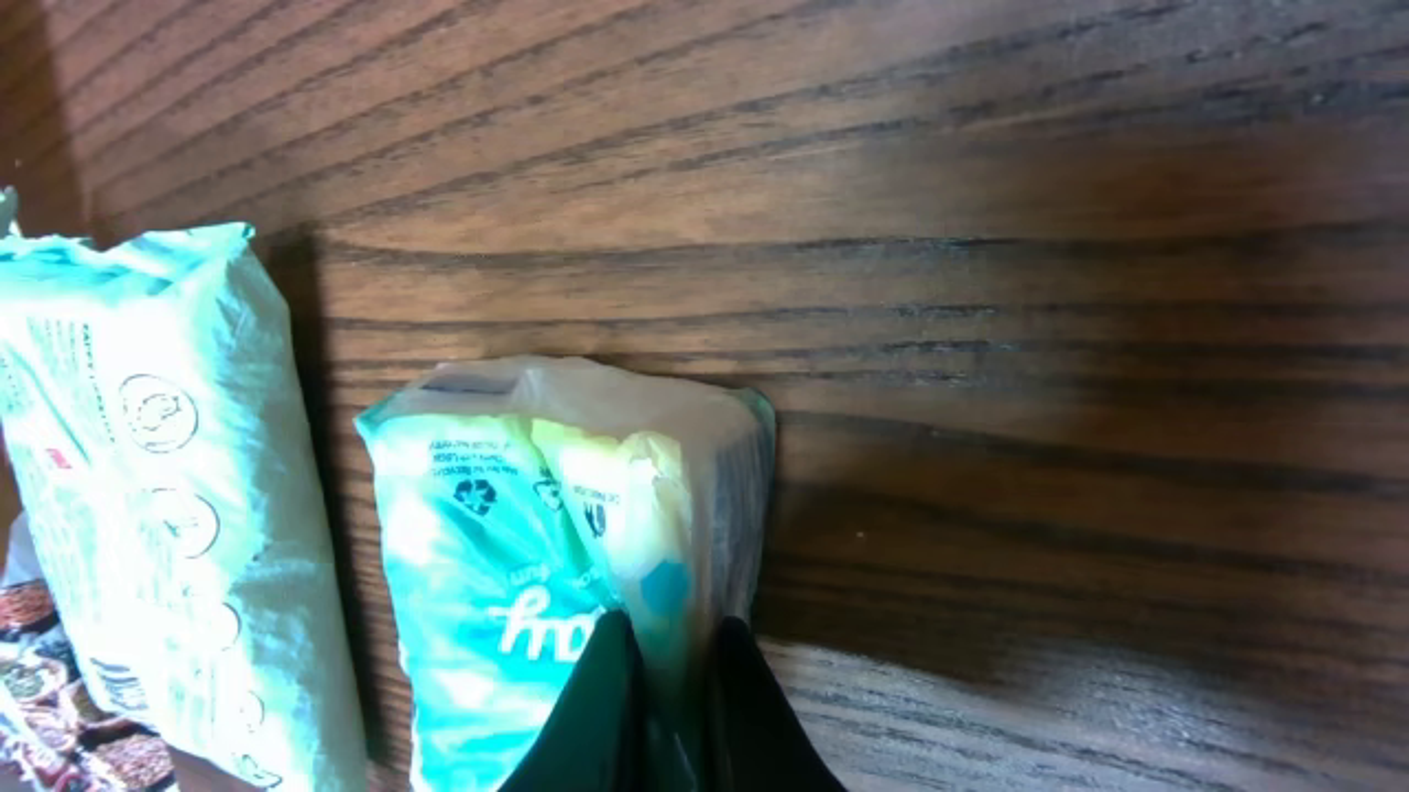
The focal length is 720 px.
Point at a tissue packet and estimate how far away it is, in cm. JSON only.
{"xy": [575, 474], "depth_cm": 8.3}
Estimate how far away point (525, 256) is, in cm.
10.5
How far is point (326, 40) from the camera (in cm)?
11.2
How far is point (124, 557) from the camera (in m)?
0.140
